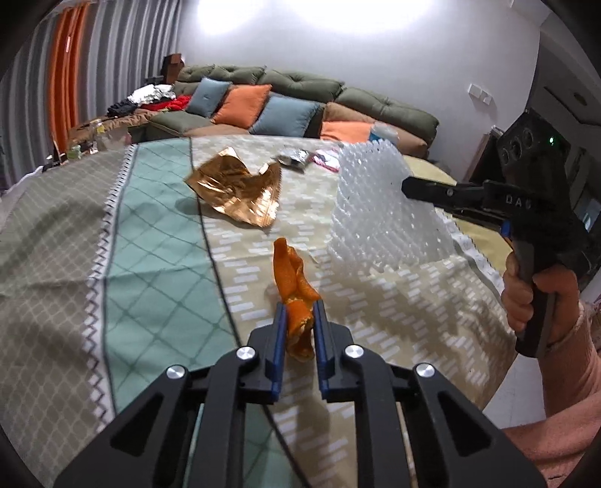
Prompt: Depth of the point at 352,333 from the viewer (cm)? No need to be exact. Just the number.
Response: 14

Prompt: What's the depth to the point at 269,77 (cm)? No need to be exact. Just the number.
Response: 151

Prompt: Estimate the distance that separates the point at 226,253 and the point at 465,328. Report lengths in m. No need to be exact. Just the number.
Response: 0.21

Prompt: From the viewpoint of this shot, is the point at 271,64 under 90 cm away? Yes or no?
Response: no

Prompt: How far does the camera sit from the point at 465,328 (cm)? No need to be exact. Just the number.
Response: 16

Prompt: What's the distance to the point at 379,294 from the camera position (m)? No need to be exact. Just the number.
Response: 0.17

